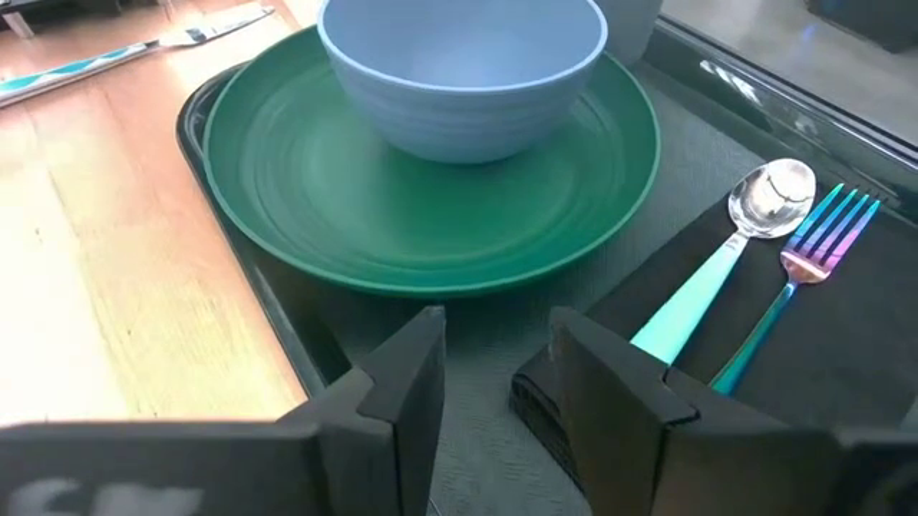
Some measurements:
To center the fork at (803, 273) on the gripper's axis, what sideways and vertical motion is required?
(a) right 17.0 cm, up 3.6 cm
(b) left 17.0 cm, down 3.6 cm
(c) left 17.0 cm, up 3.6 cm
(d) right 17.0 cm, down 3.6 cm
(d) right 17.0 cm, down 3.6 cm
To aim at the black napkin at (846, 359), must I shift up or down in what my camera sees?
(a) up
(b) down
(b) down
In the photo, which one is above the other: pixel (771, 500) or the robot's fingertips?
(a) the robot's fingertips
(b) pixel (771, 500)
(a) the robot's fingertips
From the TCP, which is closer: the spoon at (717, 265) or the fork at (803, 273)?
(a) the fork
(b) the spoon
(b) the spoon
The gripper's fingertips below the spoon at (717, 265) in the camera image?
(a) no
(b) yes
(b) yes
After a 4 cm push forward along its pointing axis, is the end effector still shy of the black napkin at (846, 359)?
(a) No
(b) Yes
(b) Yes
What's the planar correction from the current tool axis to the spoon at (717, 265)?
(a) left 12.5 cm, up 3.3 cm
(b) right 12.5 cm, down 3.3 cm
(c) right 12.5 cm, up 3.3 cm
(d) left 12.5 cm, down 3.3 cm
(b) right 12.5 cm, down 3.3 cm
